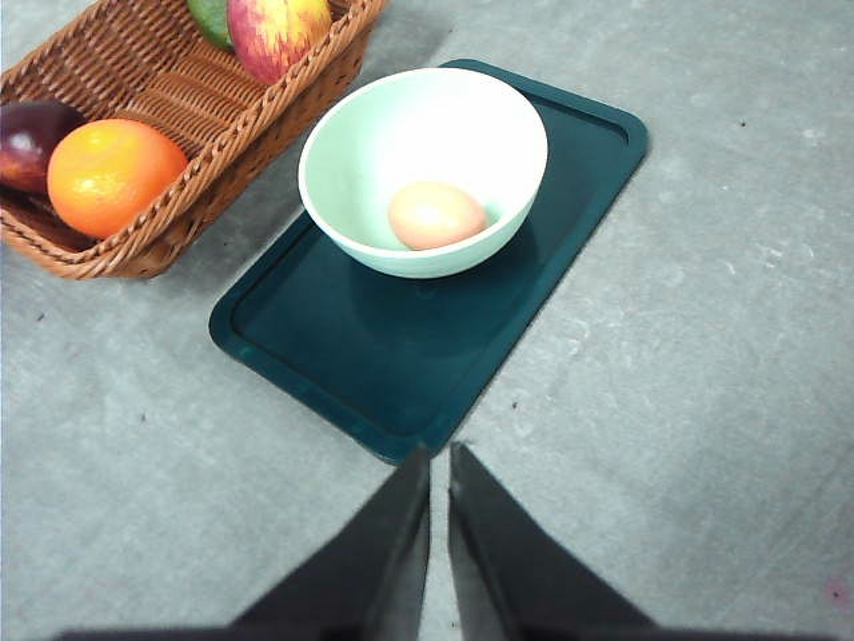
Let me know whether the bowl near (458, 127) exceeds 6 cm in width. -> yes
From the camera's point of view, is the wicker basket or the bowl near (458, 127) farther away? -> the wicker basket
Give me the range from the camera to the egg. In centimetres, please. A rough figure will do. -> about 33 cm
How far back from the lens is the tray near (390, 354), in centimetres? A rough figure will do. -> about 33 cm
